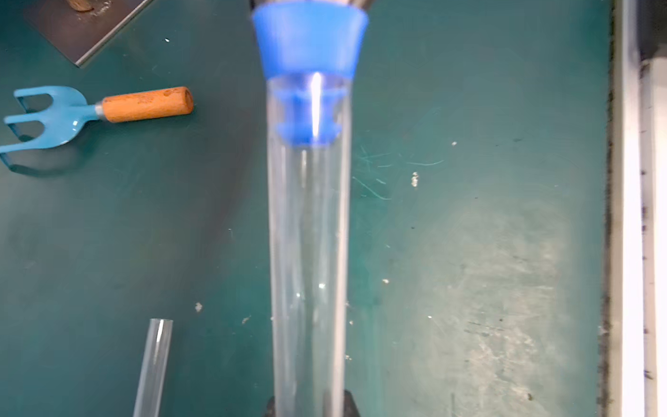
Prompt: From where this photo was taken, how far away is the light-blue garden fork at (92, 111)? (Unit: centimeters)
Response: 27.0 centimeters

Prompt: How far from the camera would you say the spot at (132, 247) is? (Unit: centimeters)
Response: 24.6 centimeters

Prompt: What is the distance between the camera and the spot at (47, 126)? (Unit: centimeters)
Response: 26.8 centimeters

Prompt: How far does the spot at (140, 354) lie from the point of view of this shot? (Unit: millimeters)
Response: 218 millimeters

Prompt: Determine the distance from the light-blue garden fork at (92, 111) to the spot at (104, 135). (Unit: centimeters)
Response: 2.3 centimeters

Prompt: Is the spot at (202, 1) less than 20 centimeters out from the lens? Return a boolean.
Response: false

